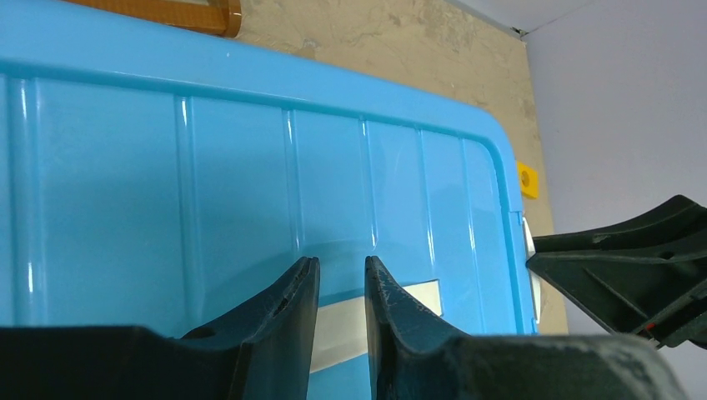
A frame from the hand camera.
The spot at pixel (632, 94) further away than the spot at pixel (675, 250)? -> yes
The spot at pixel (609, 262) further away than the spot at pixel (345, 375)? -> yes
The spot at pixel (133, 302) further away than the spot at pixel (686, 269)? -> no
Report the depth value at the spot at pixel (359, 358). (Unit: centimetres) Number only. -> 15.4
